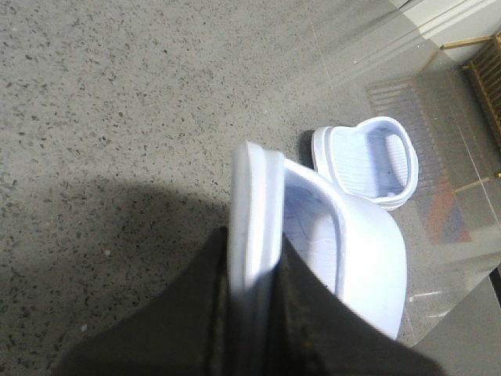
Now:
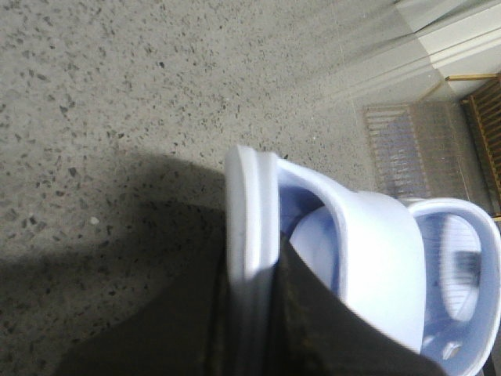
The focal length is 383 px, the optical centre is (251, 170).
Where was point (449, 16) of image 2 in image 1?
out of view
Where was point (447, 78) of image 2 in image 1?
[442, 47]
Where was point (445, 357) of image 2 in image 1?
hidden
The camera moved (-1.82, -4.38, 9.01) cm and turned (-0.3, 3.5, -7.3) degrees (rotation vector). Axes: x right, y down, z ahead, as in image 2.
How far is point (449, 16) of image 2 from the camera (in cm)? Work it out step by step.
Match in image 1: out of view, so can't triangulate
Estimated depth ≈ 81.3 cm
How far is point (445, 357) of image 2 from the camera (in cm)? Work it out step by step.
Match in image 1: hidden, so can't triangulate
Estimated depth ≈ 21.6 cm
